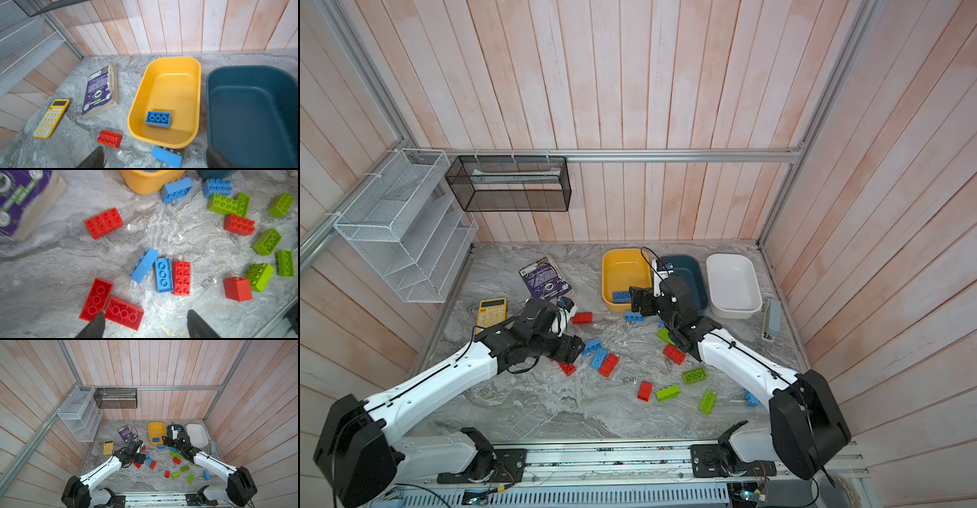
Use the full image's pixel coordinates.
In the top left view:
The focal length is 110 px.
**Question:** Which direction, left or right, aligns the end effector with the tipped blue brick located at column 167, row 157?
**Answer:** Right

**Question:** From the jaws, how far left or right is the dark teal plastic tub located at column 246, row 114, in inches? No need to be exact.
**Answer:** Right by 9in

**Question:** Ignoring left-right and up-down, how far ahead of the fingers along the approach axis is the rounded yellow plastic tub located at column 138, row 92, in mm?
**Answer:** Around 213mm

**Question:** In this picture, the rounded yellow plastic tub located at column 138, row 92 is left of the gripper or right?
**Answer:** Left

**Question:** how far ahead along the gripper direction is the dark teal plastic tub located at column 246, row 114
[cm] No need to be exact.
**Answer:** Around 15cm

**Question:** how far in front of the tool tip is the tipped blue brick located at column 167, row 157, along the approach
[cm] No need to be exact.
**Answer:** Around 9cm

